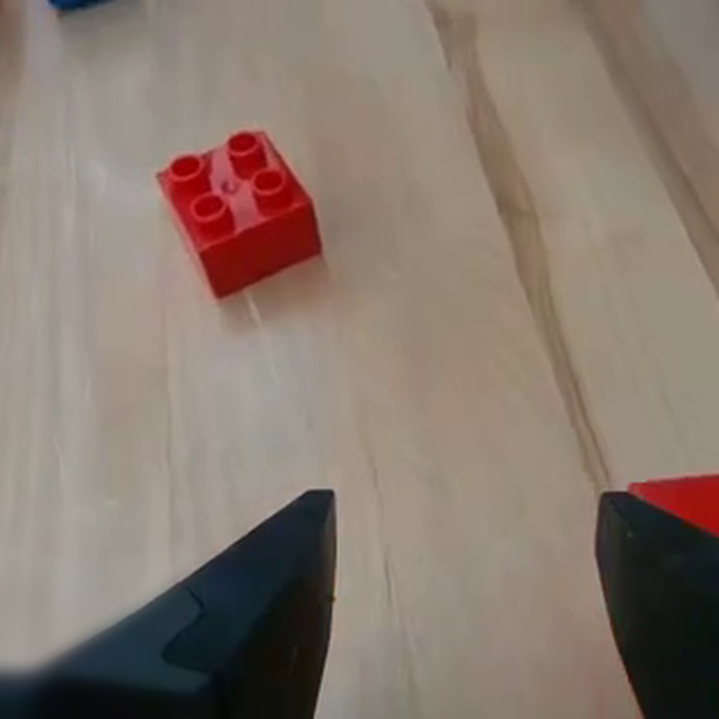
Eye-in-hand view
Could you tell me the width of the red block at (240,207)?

0.031 m

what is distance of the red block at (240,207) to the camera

0.184 m

